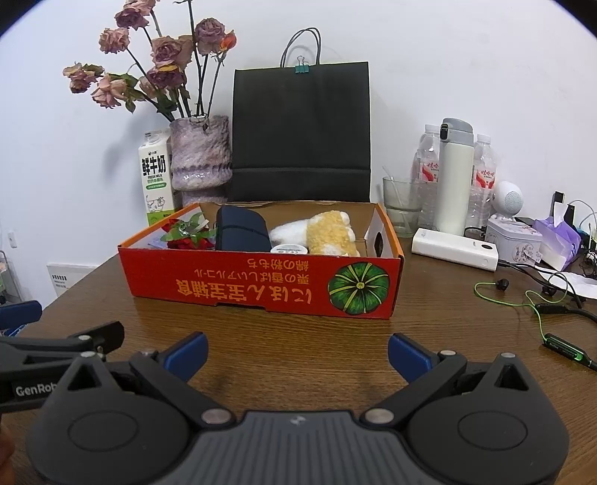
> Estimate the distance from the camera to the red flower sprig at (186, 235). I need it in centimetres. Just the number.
28.3
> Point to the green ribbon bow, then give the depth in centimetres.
Green ribbon bow not visible
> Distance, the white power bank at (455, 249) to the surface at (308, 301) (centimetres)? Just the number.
26.7
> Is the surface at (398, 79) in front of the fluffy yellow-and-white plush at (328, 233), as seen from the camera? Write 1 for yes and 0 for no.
0
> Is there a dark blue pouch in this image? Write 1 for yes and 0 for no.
1
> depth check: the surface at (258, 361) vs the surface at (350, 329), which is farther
surface at (350, 329)
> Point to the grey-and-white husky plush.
Not in frame
